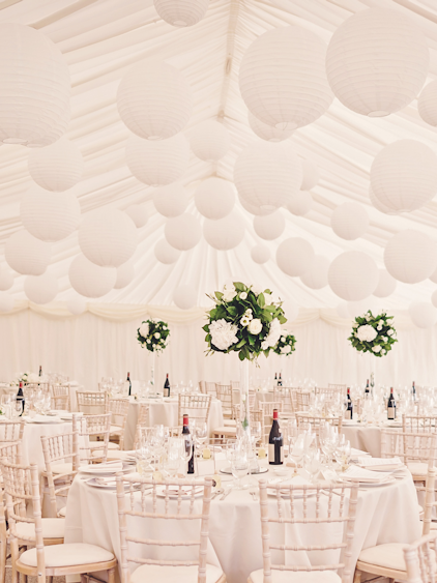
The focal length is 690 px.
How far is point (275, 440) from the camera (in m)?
4.586
